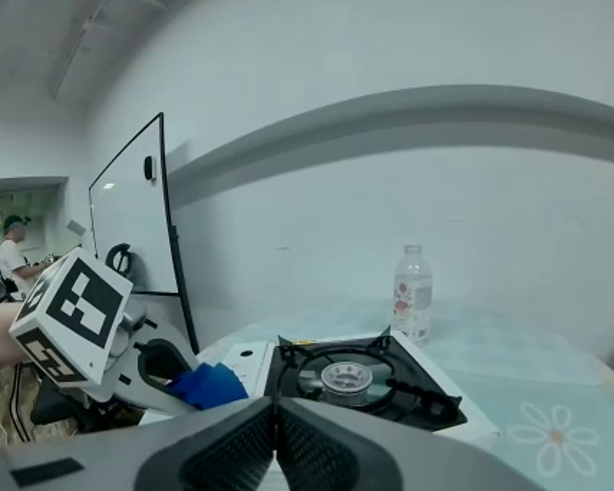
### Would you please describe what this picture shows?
A gripper faces a portable gas stove on a table with a clear bottle behind it, while a device bearing black-and-white markers is on the left and a whiteboard and a person are in the background.

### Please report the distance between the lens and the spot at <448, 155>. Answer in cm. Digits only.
73.5

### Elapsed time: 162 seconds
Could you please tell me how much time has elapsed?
The elapsed time is 162 seconds.

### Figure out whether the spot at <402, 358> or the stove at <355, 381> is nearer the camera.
stove at <355, 381>

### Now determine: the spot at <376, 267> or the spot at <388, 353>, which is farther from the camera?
spot at <376, 267>

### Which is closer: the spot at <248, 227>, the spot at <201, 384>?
spot at <201, 384>

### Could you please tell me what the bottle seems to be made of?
The bottle seems to be made of clear plastic.

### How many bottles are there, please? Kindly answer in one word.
One

